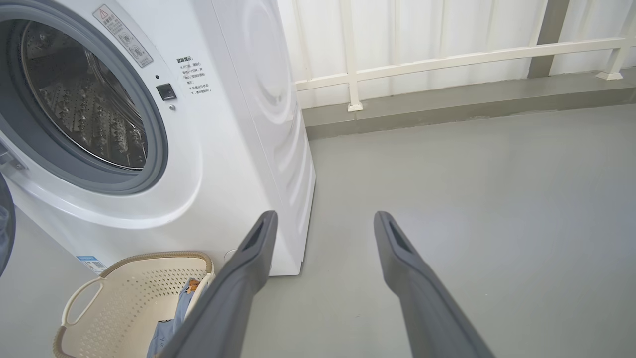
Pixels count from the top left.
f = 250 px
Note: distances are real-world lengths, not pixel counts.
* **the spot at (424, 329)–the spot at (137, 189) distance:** 54.1 centimeters
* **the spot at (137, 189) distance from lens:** 45.8 centimeters
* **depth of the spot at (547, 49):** 97.0 centimeters
